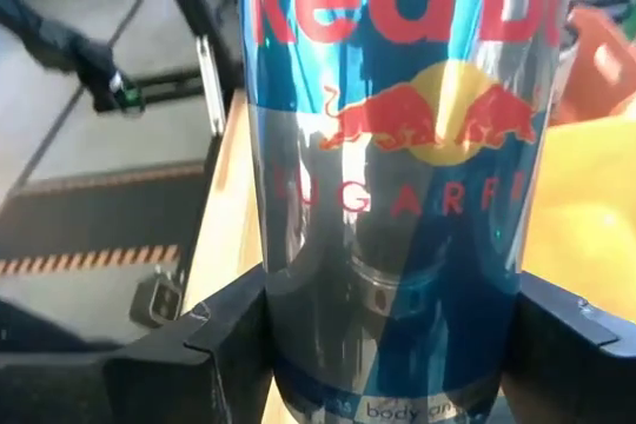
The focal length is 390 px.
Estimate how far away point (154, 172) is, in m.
1.847
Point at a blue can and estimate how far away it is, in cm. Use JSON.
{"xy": [401, 86], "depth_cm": 5.6}
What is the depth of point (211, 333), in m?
0.064
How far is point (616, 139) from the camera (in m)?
0.363
